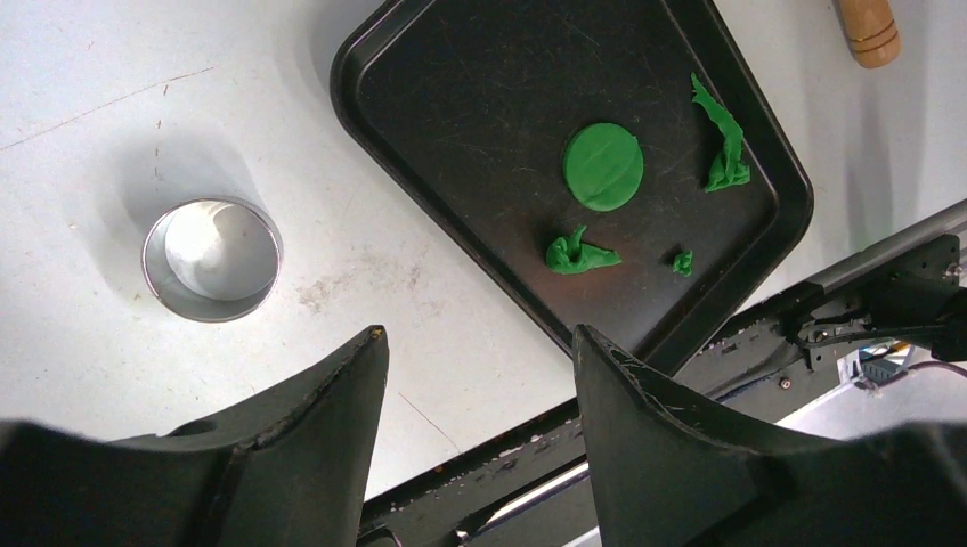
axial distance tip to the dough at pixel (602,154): 21.2 cm.
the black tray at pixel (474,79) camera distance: 32.0 cm.
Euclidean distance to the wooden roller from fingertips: 43.4 cm.
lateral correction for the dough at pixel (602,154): Right by 8.7 cm.
